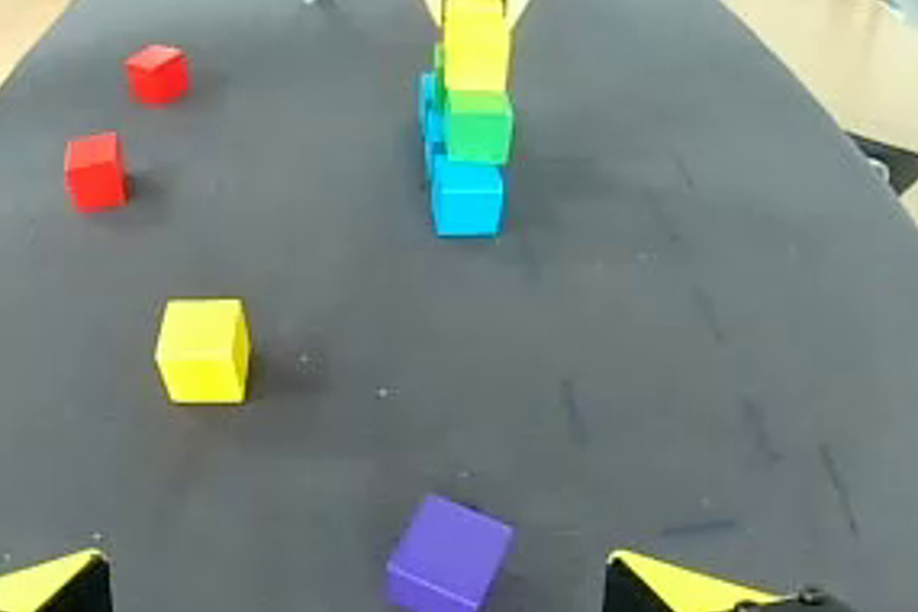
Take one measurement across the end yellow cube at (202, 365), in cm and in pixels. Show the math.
Physical size: about 3.9 cm
Edges: (202, 301), (202, 401)
Size in the image = 401 - 301 = 100 px
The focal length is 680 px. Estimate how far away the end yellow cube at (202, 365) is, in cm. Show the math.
Distance from the camera = focal length * physical size / size in the image = 680 * 3.9 / 100 = 26.5 cm
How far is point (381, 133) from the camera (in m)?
0.400
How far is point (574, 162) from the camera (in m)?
0.381
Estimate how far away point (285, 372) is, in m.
0.280
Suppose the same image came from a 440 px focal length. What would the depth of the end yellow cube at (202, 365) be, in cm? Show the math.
Distance from the camera = focal length * physical size / size in the image = 440 * 3.9 / 100 = 17.2 cm
